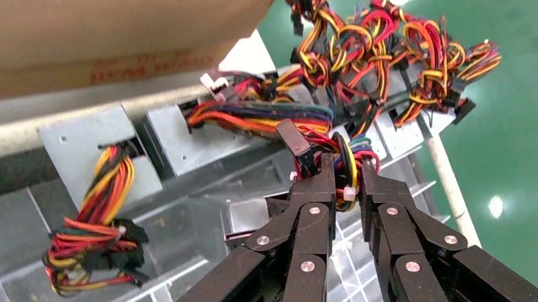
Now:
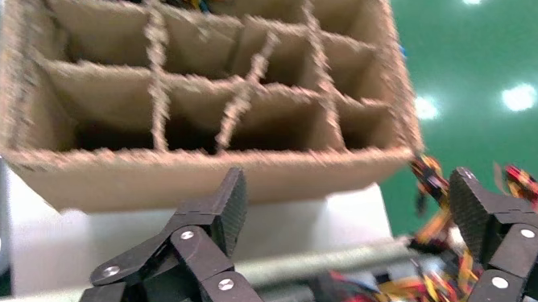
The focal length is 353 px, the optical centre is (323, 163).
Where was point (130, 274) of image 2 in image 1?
on the gripper
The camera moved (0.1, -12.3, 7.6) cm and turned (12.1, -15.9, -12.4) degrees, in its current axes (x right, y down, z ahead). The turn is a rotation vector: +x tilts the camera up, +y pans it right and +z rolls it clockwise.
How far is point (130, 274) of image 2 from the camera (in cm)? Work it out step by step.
In image 1: it moves with the camera, so can't triangulate
Depth ≈ 9.1 cm
